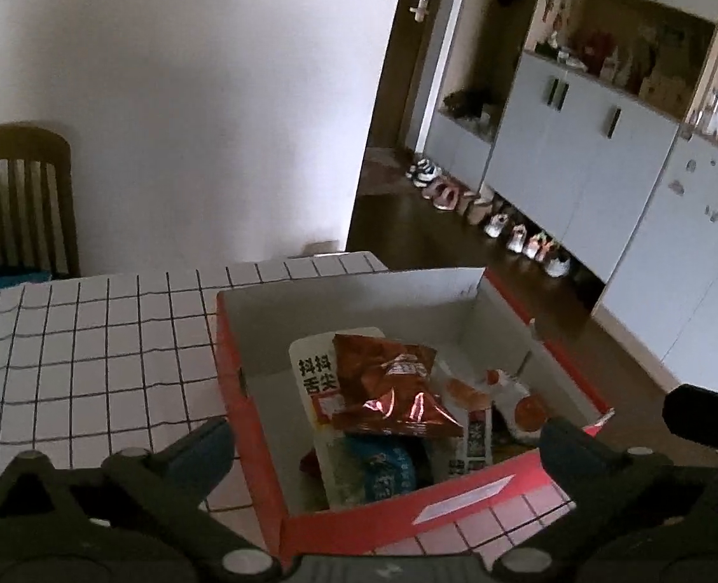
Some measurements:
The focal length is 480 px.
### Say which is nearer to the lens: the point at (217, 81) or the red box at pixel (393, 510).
The red box at pixel (393, 510) is closer to the camera.

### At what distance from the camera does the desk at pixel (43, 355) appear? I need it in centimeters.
41.2 centimeters, roughly.

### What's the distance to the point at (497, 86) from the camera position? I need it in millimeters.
Maybe 2680 millimeters.

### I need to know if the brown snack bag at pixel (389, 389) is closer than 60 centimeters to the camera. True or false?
True

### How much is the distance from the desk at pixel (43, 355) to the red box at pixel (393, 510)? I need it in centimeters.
~38.1 centimeters

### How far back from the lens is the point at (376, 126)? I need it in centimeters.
297.3 centimeters from the camera.

